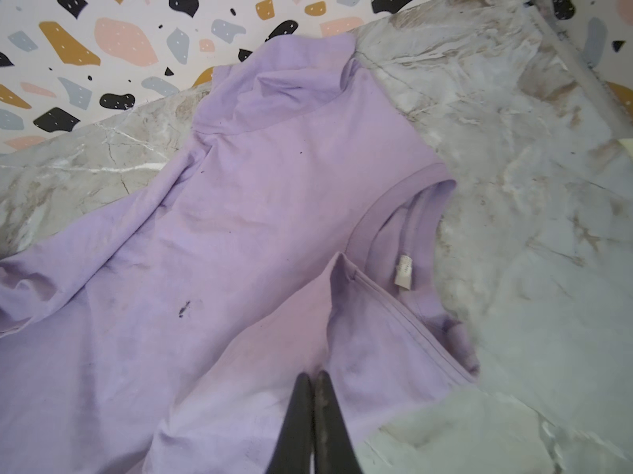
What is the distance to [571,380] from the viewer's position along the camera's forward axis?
187 mm

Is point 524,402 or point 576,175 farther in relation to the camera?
point 576,175

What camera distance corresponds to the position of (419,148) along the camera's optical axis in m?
0.262

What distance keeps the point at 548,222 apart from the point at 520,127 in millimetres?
89

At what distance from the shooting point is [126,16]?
295 millimetres

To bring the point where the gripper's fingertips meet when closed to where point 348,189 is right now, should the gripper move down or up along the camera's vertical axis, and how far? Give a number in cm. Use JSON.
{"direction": "up", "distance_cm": 9.4}

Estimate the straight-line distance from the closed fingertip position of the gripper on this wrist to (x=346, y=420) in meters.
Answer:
0.105

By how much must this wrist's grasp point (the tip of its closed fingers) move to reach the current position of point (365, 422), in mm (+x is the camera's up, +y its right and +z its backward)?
(-67, 35, -84)

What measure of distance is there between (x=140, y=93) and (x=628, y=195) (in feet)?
1.797

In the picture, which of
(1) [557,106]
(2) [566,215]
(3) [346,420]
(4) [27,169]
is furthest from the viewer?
(4) [27,169]

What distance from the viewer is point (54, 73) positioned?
33.0 cm

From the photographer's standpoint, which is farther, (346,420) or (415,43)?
(415,43)

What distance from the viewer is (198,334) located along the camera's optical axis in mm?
247

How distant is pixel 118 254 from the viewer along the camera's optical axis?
29.2 cm

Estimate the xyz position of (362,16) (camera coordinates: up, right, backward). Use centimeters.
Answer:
(26.8, 6.0, -34.4)

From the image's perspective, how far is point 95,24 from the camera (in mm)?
296

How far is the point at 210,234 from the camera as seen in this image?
27.8cm

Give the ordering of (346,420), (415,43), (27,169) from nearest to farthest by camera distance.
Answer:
(346,420)
(415,43)
(27,169)

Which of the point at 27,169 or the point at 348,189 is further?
the point at 27,169

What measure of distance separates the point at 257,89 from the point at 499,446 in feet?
1.240

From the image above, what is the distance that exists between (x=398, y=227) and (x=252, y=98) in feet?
0.755

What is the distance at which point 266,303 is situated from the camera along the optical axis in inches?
9.60

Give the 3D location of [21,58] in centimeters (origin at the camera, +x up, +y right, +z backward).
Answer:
(19.9, -35.0, -31.0)

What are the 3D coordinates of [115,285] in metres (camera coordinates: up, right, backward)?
(-0.049, -0.215, -0.282)

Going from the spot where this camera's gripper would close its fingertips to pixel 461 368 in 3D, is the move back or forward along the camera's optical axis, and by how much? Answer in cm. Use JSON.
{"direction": "forward", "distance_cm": 8.2}

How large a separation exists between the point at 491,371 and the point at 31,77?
0.578 m

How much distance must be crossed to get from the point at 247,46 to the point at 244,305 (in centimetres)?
31.5
